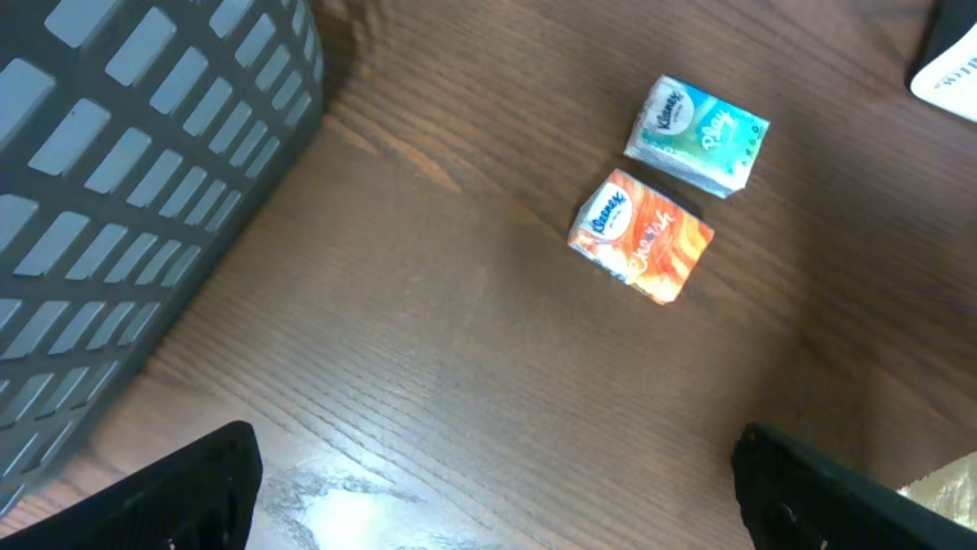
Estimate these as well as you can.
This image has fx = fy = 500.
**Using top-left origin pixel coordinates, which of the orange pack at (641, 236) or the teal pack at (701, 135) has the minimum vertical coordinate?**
The teal pack

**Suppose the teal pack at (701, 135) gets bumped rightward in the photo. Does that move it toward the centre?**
No

